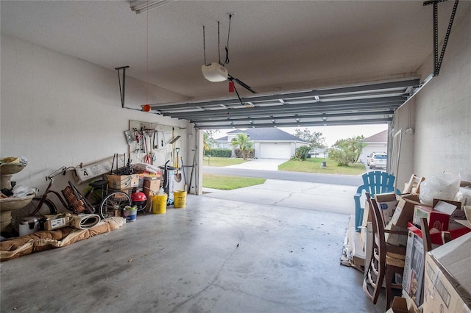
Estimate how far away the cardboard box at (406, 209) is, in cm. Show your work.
Edges: (414, 194), (401, 228)
Physical size ≈ 35.1 cm
Apparent size = sqrt((414 - 401)^2 + (228 - 194)^2) = 36 px
Focal length ≈ 220 px
Depth = focal length * physical size / apparent size = 220 * 35.1 / 36 = 214.5 cm
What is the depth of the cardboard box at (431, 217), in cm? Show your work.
Edges: (413, 215), (449, 221)
Physical size ≈ 28.8 cm
Apparent size = sqrt((449 - 413)^2 + (221 - 215)^2) = 36 px
Depth = focal length * physical size / apparent size = 220 * 28.8 / 36 = 176.0 cm
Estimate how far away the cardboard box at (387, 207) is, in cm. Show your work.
Edges: (377, 194), (387, 224)
Physical size ≈ 37.5 cm
Apparent size = sqrt((387 - 377)^2 + (224 - 194)^2) = 32 px
Depth = focal length * physical size / apparent size = 220 * 37.5 / 32 = 257.8 cm
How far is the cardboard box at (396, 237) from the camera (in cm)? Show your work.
Edges: (391, 222), (391, 244)
Physical size ≈ 20.9 cm
Apparent size = 244 - 222 = 22 px
Depth = focal length * physical size / apparent size = 220 * 20.9 / 22 = 209.0 cm
